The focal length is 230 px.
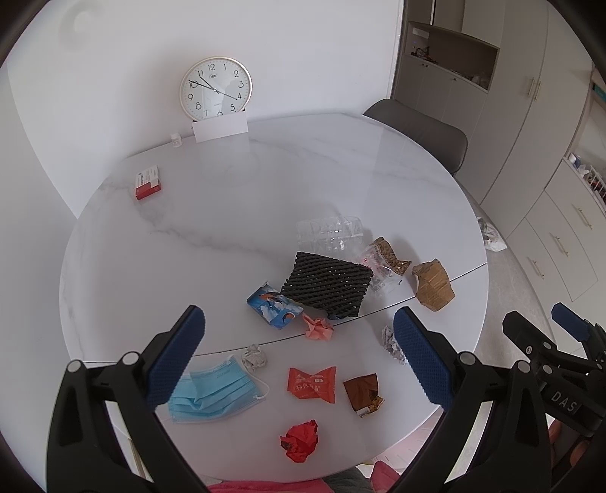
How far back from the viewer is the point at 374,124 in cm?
79.3

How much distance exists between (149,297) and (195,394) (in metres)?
0.22

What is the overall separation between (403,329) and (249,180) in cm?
54.8

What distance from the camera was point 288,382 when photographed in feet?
0.99

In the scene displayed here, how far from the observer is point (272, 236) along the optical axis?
46.6cm

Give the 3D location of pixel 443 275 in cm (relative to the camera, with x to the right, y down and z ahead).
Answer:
(25.2, 4.7, 34.9)

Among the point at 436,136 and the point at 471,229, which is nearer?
the point at 471,229

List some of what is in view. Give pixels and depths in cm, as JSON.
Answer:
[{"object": "white card", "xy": [221, 128], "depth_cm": 69.4}, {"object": "brown wrapper", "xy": [363, 393], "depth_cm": 28.6}, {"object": "clock", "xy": [215, 88], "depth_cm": 61.5}, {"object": "red crumpled ball", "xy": [300, 442], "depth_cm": 22.7}, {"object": "brown taped wad", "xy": [433, 285], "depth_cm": 34.5}, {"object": "red box", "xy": [149, 183], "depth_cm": 55.7}]

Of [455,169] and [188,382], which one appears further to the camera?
[455,169]

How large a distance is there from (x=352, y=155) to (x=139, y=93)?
762 millimetres

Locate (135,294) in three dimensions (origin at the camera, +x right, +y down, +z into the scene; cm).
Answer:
(-33.3, 9.4, 38.4)

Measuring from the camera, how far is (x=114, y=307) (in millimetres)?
364

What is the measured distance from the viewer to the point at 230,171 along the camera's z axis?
1.964 feet

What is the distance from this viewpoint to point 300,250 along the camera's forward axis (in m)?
0.45

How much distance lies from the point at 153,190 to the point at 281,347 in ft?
1.77

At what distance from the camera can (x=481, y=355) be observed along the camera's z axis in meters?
0.92

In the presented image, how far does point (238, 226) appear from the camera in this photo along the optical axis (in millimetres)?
483

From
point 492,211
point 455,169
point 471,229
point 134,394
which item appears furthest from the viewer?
point 492,211
